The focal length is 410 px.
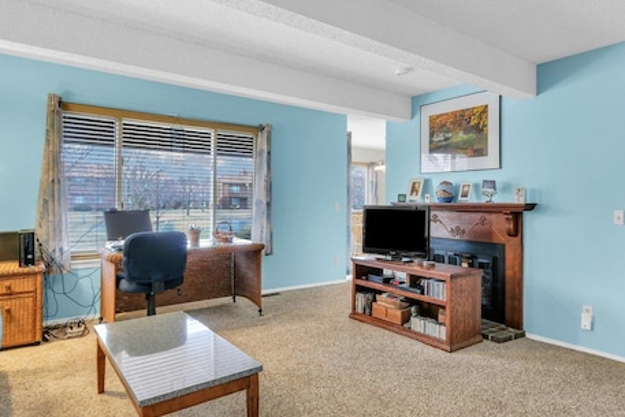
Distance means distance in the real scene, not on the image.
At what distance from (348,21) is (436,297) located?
235 cm

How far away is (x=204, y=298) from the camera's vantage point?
16.1 feet

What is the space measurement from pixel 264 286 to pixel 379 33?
3.75m

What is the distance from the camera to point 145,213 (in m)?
4.30

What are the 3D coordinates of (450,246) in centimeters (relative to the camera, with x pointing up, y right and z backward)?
(-41, 149, -423)

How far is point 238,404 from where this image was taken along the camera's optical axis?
2.56 meters

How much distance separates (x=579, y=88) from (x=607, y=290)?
5.59 ft

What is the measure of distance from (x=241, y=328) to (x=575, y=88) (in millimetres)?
3723

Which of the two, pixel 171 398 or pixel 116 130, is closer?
pixel 171 398

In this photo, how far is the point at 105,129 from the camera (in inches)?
176

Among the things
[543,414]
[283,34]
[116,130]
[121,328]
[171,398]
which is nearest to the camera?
[171,398]

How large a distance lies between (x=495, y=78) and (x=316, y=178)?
9.94ft

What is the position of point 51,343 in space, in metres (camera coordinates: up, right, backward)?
(-1.13, -2.16, -3.77)

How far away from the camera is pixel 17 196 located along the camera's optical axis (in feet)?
13.6

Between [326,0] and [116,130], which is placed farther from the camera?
[116,130]

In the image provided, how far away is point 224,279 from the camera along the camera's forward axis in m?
5.02

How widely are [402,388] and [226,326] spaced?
2.04m

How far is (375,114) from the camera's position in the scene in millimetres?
4789

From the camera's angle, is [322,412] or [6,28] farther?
[6,28]

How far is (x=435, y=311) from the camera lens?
3753mm

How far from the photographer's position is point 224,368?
201cm

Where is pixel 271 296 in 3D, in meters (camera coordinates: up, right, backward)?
(-1.10, -0.49, -5.30)

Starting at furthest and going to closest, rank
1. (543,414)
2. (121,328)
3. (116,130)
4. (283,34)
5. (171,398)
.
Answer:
1. (116,130)
2. (283,34)
3. (121,328)
4. (543,414)
5. (171,398)
